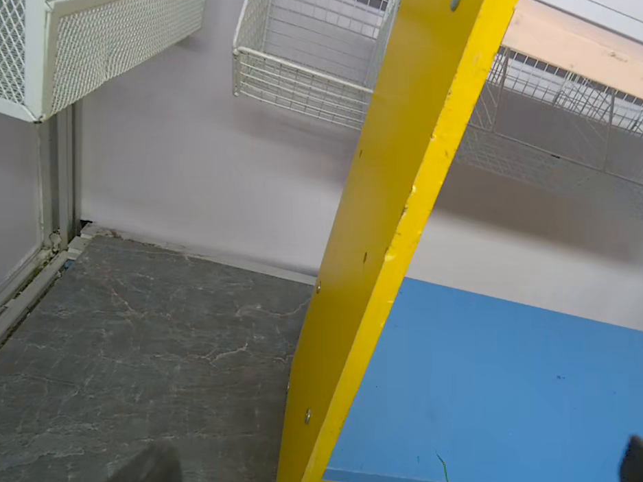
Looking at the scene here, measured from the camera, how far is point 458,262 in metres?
0.674

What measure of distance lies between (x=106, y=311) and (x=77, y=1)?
36.8cm

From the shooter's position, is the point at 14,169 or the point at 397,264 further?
the point at 14,169

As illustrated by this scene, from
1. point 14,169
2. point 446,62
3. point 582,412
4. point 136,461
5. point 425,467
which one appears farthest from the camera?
point 14,169

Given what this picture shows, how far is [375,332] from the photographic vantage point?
0.238 metres

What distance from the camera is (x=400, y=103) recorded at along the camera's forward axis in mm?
257

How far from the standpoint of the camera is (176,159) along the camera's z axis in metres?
0.618

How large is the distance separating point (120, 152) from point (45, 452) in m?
0.327

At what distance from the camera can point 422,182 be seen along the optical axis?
19.3 centimetres

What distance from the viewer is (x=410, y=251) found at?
0.694ft

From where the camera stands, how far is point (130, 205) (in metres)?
0.659

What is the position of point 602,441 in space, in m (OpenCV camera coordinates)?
(0.235, 0.156, 0.363)

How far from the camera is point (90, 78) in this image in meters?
0.295

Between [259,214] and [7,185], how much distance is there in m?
0.270

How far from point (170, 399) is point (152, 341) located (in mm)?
71

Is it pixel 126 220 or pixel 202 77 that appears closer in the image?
pixel 202 77

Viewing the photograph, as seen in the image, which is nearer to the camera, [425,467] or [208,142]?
[425,467]

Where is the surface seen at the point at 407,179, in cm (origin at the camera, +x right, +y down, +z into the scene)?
(4.1, -2.7, 20.6)

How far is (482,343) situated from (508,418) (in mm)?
74

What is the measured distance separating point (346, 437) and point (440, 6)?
259 millimetres

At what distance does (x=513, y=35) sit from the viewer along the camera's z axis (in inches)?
6.13

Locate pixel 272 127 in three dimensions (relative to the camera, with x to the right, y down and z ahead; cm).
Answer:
(-5.5, -13.5, 58.5)

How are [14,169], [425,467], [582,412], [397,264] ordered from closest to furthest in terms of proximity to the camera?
[397,264] → [425,467] → [582,412] → [14,169]
